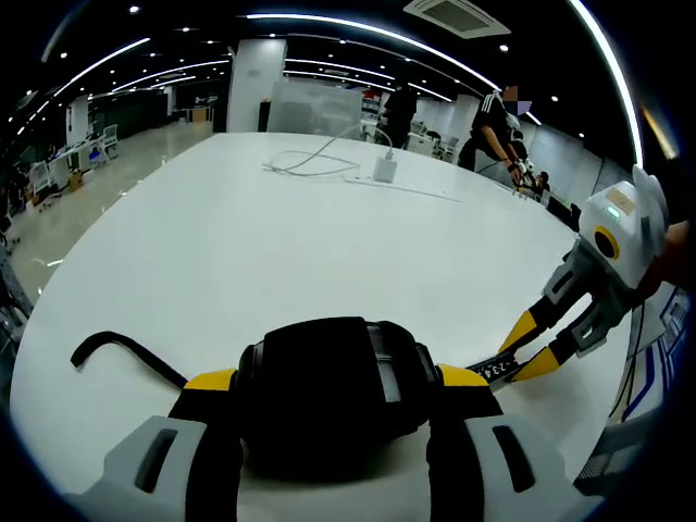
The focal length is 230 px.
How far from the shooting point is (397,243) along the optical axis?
297mm

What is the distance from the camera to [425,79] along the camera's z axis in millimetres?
4297

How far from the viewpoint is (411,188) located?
50.6 cm

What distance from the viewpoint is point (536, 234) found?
54.4 cm

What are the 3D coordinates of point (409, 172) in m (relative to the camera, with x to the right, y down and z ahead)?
(0.204, -0.285, 0.646)

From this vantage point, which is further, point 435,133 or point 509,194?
point 435,133

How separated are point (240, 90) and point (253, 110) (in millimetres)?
505

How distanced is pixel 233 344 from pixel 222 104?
4.928 meters

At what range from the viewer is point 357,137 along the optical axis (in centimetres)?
107.1

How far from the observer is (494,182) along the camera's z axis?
1139 millimetres

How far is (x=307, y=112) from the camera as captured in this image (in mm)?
926

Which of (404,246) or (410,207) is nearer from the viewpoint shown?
(404,246)

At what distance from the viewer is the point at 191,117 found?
340.5 centimetres

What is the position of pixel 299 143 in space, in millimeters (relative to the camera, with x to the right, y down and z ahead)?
(-153, -428, 716)

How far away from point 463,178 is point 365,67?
18.355 ft

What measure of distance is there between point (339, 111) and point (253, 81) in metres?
3.628

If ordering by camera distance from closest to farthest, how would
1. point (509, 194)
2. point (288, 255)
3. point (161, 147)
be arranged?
point (288, 255) < point (509, 194) < point (161, 147)

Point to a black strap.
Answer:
[136,347]

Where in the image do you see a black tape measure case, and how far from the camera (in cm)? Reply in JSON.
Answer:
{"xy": [326, 392], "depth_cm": 6.6}
